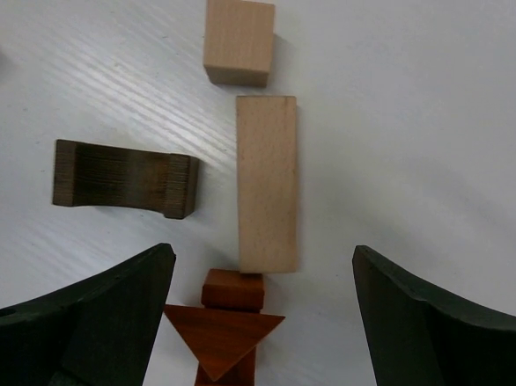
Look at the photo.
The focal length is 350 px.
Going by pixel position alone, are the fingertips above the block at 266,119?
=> no
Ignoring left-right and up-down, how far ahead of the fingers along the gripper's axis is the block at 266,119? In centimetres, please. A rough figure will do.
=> 6 cm
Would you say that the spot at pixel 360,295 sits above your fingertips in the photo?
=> no
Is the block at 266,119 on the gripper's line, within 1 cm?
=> no
